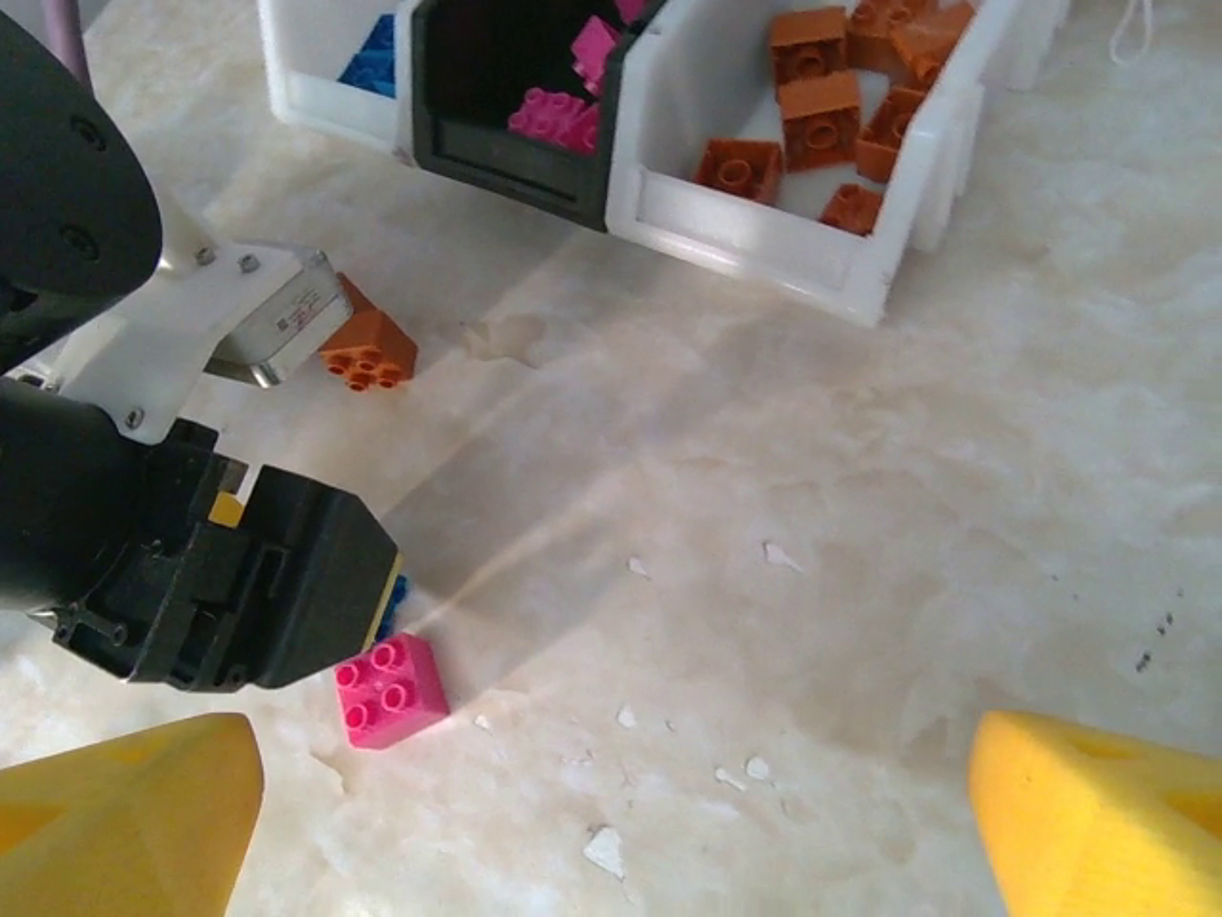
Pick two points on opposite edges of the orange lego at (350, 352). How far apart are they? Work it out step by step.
True span: about 3.8 cm
Edge pixels: (331, 373), (385, 314)
Apparent span = sqrt((385 - 331)^2 + (373 - 314)^2) = 80 px
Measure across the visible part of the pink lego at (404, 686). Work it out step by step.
True span: about 3.7 cm
Edge pixels: (341, 708), (440, 675)
Apparent span = sqrt((440 - 341)^2 + (708 - 675)^2) = 104 px
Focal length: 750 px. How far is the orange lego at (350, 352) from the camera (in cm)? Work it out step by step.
Distance = focal length * true span / apparent span = 750 * 3.8 / 80 = 35.6 cm
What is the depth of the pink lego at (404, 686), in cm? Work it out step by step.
Distance = focal length * true span / apparent span = 750 * 3.7 / 104 = 26.7 cm
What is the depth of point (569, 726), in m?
0.27
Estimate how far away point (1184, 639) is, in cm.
22.3
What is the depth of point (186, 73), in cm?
53.3
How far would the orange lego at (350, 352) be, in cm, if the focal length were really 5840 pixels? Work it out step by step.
Distance = focal length * true span / apparent span = 5840 * 3.8 / 80 = 277.4 cm
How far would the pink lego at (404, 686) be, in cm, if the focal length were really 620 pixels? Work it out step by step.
Distance = focal length * true span / apparent span = 620 * 3.7 / 104 = 22.1 cm
